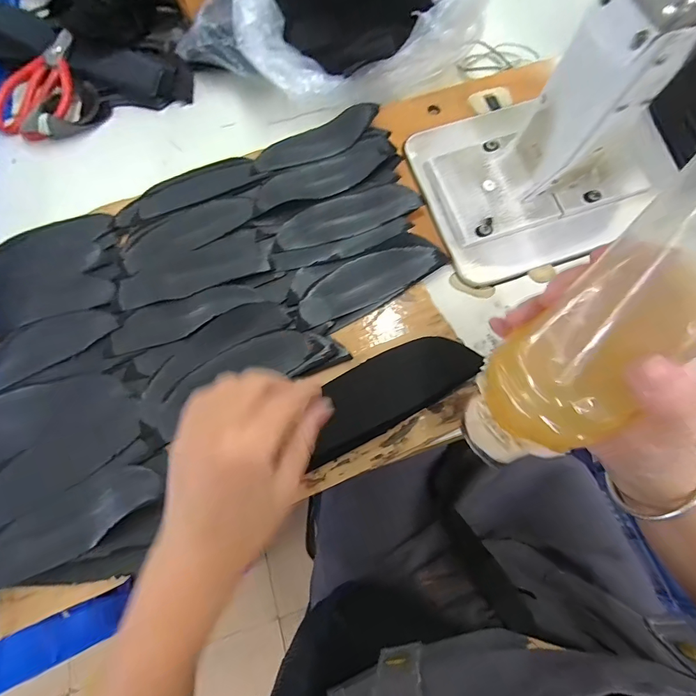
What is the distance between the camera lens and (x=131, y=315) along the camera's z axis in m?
0.344

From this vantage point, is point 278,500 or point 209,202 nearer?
point 278,500

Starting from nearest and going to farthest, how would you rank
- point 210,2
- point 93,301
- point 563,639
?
point 563,639 → point 93,301 → point 210,2

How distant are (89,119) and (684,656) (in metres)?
0.746

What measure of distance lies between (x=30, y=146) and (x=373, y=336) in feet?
1.583

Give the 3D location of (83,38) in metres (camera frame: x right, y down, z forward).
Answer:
(-0.325, -0.380, 0.464)

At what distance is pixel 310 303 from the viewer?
340mm

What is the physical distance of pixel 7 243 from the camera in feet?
1.265

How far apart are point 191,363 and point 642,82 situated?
382 mm

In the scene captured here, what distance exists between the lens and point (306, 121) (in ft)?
1.410

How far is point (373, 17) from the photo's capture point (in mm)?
463

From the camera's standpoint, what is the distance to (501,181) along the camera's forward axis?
14.25 inches

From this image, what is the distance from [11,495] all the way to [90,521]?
69 millimetres

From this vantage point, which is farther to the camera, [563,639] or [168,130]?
[168,130]

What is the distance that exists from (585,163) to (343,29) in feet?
1.180

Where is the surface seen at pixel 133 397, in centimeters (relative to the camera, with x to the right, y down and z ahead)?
(-17.7, 4.1, 31.1)

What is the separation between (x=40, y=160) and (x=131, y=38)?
0.193 metres

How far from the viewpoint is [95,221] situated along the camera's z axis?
38.8 centimetres

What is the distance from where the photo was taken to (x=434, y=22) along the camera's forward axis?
15.03 inches

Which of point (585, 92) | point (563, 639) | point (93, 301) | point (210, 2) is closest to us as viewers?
point (585, 92)

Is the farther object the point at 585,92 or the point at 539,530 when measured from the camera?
the point at 539,530

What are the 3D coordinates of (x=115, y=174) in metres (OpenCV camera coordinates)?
(-0.268, -0.200, 0.434)

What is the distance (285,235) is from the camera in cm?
37.0
